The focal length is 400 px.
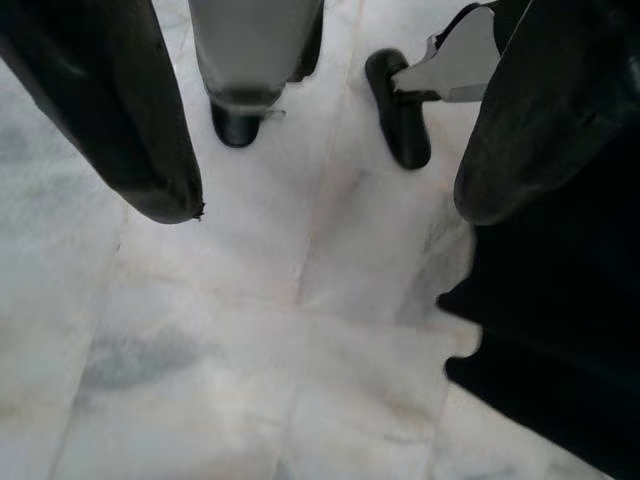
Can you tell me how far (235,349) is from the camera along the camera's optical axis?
0.605m

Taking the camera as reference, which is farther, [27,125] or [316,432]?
[316,432]

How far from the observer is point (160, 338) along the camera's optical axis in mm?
586

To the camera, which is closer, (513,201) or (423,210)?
(513,201)

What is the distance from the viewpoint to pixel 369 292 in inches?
25.50

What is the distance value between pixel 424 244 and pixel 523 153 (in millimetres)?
606

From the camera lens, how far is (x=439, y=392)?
684 mm

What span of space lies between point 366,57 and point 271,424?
0.590m

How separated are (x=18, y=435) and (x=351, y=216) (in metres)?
0.571

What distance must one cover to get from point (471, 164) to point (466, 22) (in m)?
0.331

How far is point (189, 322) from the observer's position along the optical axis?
1.949 ft

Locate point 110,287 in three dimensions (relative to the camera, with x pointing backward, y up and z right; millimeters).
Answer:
(-572, -56, -302)

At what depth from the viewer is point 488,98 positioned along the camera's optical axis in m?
0.078

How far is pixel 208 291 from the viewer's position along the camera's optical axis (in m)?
0.600

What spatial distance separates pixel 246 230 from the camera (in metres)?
0.602

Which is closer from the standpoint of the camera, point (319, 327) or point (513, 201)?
point (513, 201)

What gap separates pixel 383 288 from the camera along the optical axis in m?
0.651

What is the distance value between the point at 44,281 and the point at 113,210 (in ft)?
0.444

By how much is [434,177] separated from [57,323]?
616 millimetres

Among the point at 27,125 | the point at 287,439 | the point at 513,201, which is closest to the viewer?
the point at 513,201

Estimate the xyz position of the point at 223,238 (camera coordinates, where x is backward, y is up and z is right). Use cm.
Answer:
(-59.7, 1.6, -14.4)

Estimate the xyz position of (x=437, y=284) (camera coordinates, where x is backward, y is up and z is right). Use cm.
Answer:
(-67.3, -6.0, 19.9)

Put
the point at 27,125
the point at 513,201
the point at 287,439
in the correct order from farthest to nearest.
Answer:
the point at 287,439 → the point at 27,125 → the point at 513,201
